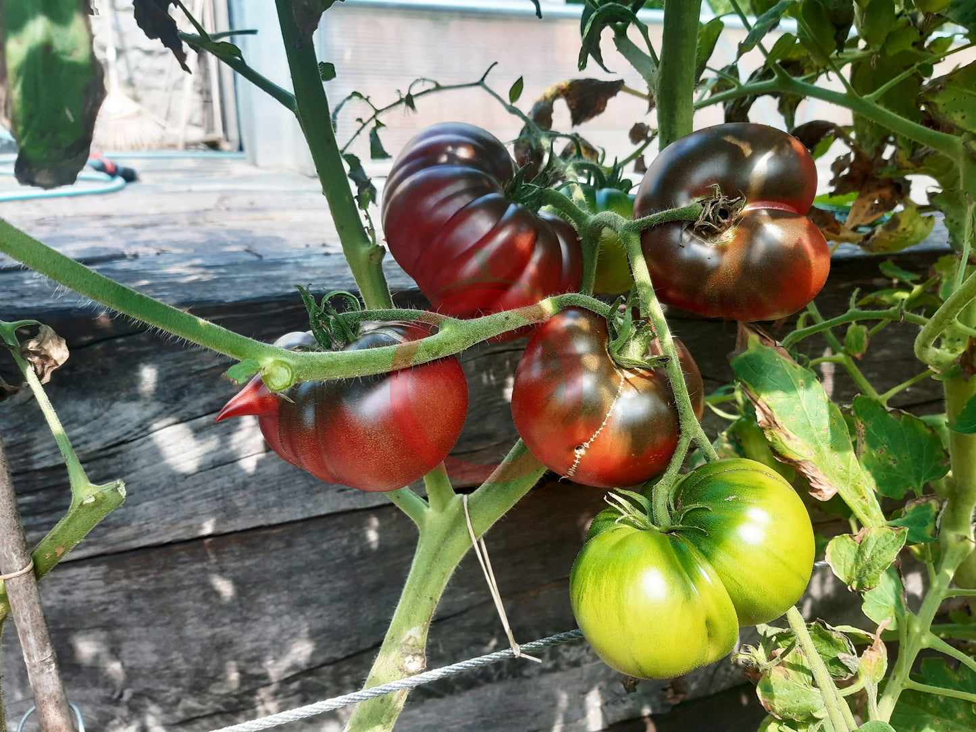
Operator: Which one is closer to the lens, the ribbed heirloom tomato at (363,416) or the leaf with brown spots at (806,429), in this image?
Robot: the ribbed heirloom tomato
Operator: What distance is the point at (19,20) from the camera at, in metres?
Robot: ~0.27 m
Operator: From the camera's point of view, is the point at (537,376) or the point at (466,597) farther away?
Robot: the point at (466,597)
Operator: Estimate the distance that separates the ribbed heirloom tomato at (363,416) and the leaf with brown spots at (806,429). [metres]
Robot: ~0.21 m
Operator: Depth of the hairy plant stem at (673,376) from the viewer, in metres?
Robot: ~0.32 m
